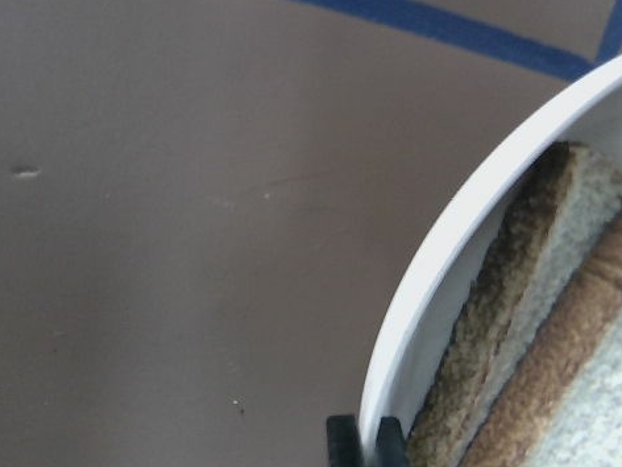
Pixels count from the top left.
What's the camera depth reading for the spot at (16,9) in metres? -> about 0.207 m
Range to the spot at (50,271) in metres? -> about 0.230 m
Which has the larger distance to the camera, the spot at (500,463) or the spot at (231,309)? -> the spot at (231,309)
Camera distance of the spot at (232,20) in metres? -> about 0.229 m
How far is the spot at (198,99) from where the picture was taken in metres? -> about 0.232 m
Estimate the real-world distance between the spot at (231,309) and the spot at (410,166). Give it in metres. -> about 0.098 m
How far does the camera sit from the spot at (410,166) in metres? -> about 0.266 m
